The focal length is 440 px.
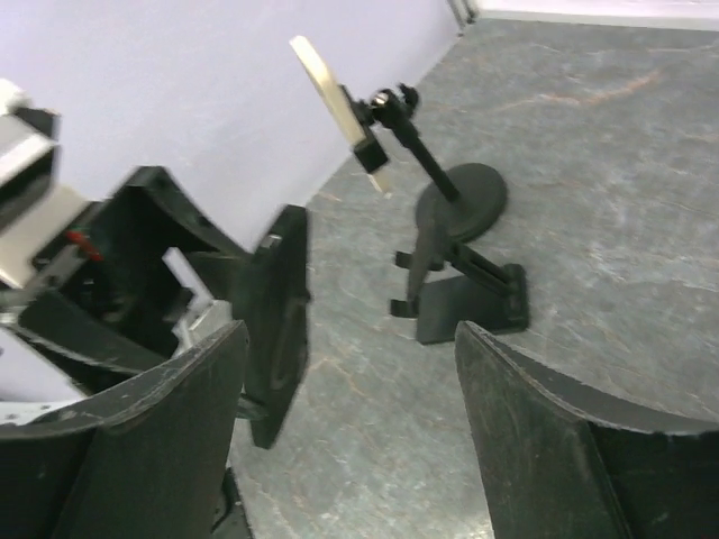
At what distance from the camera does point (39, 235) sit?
0.212 m

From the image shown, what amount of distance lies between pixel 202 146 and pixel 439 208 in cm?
39.5

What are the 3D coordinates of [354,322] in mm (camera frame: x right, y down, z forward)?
(-4, 62, 524)

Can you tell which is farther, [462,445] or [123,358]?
[462,445]

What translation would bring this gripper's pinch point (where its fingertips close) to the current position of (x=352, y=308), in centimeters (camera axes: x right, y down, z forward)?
(-0.5, 2.6, 39.1)

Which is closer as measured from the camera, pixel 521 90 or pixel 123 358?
pixel 123 358

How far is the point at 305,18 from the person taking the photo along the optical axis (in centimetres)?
65.9

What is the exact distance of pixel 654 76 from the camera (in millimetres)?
454

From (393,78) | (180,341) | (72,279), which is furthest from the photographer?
(393,78)

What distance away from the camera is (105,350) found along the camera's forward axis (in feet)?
0.667

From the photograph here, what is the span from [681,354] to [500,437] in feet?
0.970

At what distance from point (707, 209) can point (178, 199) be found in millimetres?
407

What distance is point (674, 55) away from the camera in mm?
454

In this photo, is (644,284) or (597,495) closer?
(597,495)

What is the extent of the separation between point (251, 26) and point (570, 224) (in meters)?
0.518

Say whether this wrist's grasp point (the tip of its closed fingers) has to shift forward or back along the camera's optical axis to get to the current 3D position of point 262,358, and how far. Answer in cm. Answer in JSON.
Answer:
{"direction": "forward", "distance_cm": 6.2}

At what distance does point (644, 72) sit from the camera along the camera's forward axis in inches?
18.29

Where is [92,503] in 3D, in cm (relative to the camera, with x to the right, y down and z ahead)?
(-3.8, 3.4, 6.3)

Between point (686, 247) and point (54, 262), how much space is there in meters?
0.439

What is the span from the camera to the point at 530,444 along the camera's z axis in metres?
0.088

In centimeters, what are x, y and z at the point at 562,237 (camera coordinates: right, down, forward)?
(19.8, -3.2, 42.3)

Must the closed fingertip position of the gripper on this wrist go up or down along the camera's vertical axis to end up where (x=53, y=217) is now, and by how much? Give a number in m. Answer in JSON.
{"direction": "up", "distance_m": 0.048}

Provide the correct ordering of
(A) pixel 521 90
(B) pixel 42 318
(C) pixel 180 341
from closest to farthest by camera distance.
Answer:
(B) pixel 42 318
(C) pixel 180 341
(A) pixel 521 90

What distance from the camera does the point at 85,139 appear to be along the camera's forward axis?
23.87 inches

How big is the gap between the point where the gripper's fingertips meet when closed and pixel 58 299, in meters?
0.140

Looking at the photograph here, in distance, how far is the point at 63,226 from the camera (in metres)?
0.223

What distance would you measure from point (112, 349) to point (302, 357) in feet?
0.339
